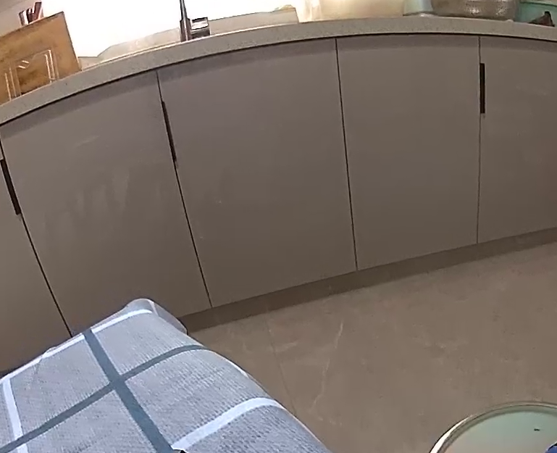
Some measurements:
Question: How distant is the surface at (555, 125) from the surface at (465, 130) in inches? Just the number.
Answer: 13

Question: The grey floor @ (517, 345) vs the trash bowl @ (517, 425): how much deeper into the scene is the first in inches? Just the number.
Answer: 24

Question: So how far away from us is the surface at (434, 111) in this picture in inches? Just the number.
Answer: 45

Question: Report the depth value at the surface at (224, 220). Give it in inches. Just the number.
Answer: 45

Question: depth of the surface at (161, 261)
Give it in inches. Just the number.
Answer: 45

